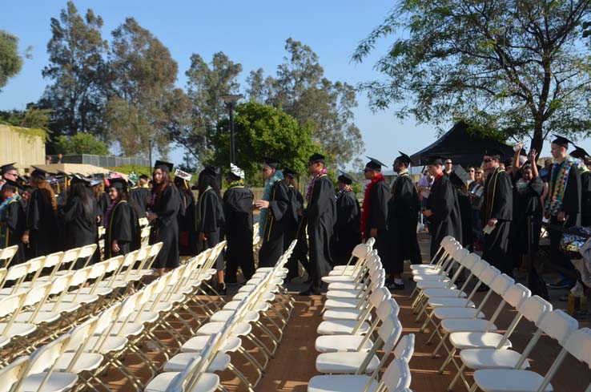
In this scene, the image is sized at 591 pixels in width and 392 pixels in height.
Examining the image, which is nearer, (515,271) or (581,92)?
(515,271)

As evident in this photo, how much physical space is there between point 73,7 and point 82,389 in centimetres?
4875

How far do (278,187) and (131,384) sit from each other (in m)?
3.77

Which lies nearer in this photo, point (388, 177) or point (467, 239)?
point (467, 239)

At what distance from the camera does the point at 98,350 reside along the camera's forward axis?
3314 mm

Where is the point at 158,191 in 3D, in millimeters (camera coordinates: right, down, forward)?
(-1723, -61, 7207)

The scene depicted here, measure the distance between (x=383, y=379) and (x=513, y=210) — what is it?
5.65 metres

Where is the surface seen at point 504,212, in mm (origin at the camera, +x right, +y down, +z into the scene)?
(2431, 195, 6629)

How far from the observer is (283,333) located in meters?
5.16

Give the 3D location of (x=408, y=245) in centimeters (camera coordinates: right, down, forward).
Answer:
(149, 66, 759)

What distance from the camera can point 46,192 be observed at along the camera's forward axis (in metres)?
7.79

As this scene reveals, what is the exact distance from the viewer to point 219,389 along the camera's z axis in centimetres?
333

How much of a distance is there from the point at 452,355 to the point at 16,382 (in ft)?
8.63

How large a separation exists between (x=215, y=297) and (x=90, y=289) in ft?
6.40

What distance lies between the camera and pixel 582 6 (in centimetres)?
1071

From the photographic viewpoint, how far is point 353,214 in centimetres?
783

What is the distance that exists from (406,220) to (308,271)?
146cm

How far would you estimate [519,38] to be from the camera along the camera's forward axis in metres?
11.1

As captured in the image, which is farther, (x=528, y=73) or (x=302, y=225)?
(x=528, y=73)

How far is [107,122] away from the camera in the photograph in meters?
46.0

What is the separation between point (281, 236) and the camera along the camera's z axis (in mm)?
7336

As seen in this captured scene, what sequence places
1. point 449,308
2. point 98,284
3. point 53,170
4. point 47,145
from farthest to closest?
1. point 47,145
2. point 53,170
3. point 98,284
4. point 449,308

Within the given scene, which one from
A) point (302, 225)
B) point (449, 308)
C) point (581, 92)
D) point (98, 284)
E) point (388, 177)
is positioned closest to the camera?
point (449, 308)
